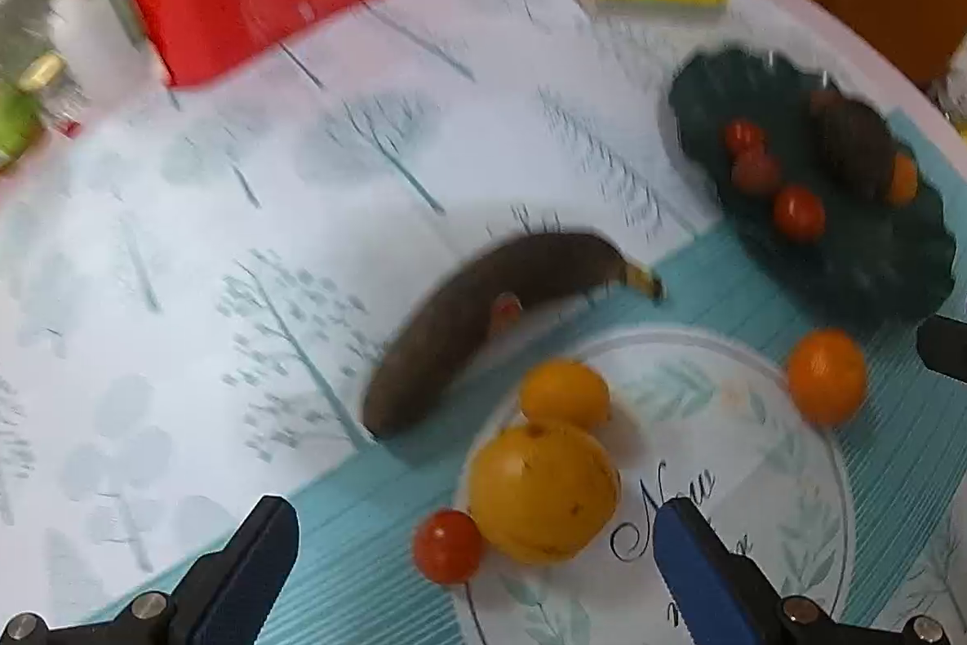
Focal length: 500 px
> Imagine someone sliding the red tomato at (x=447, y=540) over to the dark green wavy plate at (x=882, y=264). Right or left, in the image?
Right
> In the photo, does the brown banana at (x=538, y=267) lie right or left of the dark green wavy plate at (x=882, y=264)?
Left
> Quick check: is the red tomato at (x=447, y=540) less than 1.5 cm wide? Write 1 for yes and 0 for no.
0
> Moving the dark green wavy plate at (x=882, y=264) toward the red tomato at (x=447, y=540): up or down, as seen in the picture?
Down
